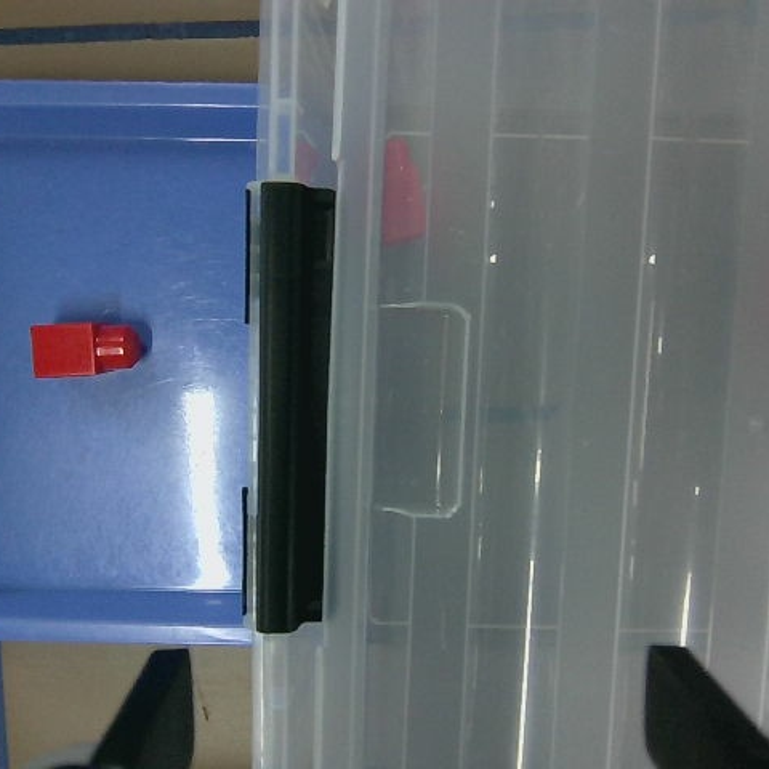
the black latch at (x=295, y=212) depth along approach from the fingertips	0.140 m.
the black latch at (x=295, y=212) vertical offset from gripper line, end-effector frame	Up: 0.112 m.
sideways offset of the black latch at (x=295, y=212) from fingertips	Left: 0.040 m.
